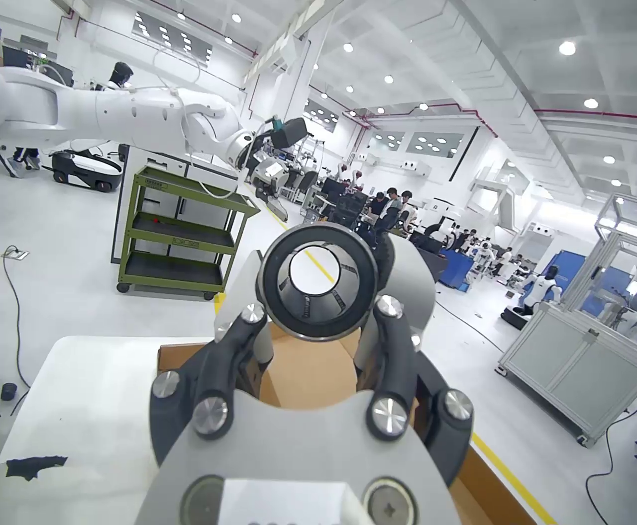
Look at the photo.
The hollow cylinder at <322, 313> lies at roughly 11 centimeters from the camera.
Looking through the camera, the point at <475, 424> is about 145 centimeters away.
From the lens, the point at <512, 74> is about 352 centimeters away.
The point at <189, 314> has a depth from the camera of 147 centimeters.
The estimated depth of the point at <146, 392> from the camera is 46 centimeters.
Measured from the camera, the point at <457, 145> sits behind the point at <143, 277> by 459 centimeters.
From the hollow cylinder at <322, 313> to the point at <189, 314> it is 161 centimeters.
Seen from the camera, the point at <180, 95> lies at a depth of 41 centimeters.
